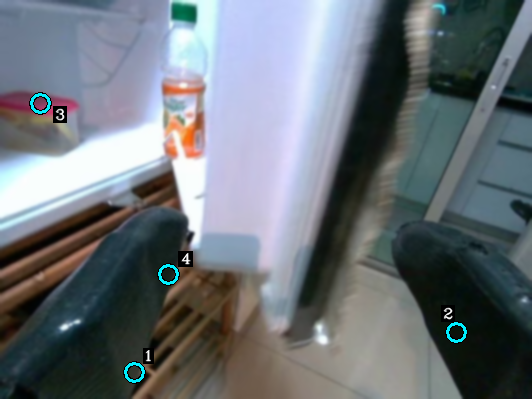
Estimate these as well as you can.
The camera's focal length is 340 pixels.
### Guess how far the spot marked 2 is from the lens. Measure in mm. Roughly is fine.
~75 mm

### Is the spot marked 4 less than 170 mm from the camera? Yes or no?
yes

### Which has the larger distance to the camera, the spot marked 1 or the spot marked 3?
the spot marked 3

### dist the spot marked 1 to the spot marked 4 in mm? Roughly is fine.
~25 mm

